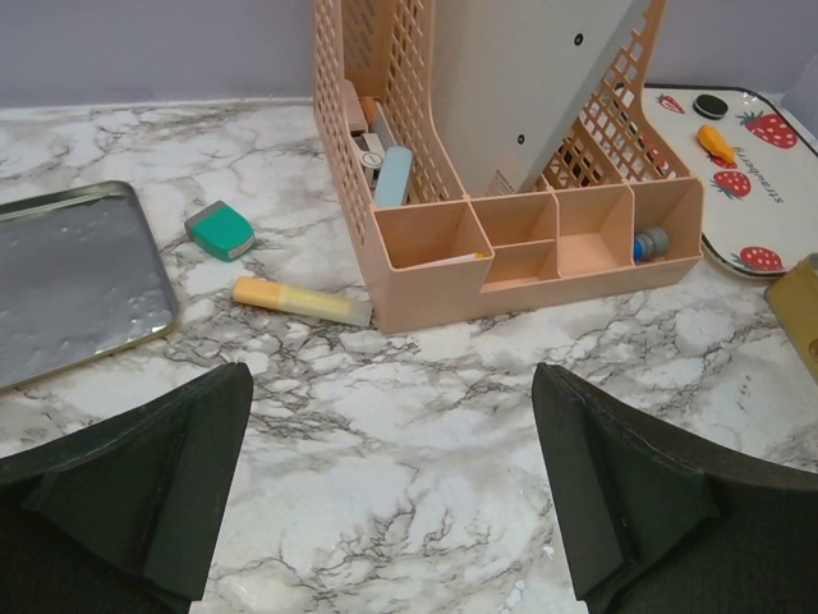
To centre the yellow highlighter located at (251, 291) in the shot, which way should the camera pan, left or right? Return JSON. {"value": "left"}
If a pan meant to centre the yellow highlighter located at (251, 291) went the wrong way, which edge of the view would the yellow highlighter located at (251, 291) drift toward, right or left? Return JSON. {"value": "left"}
